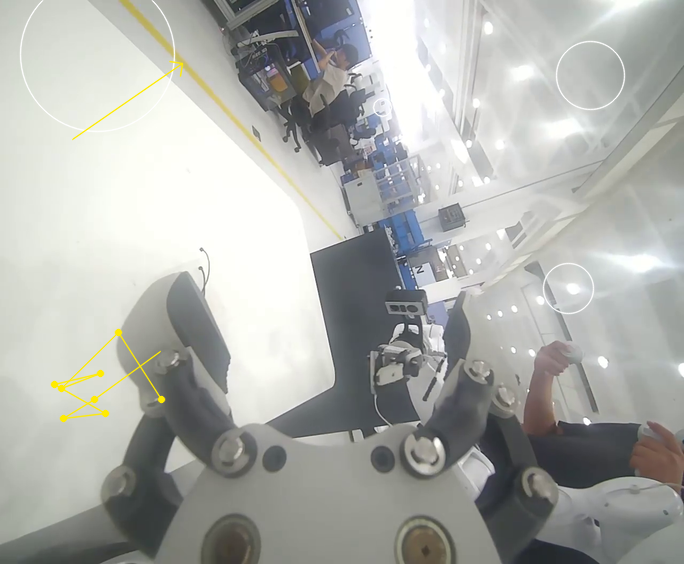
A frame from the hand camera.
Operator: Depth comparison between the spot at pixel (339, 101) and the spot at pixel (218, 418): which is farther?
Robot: spot at pixel (339, 101)
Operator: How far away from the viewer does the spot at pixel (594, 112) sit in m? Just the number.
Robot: 2.73
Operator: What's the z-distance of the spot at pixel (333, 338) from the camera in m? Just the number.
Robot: 1.02
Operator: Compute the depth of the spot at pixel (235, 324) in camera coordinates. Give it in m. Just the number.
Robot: 0.41
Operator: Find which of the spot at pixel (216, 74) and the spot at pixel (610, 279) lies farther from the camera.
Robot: spot at pixel (610, 279)
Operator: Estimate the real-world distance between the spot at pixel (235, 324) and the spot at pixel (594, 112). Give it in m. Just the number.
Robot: 4.56
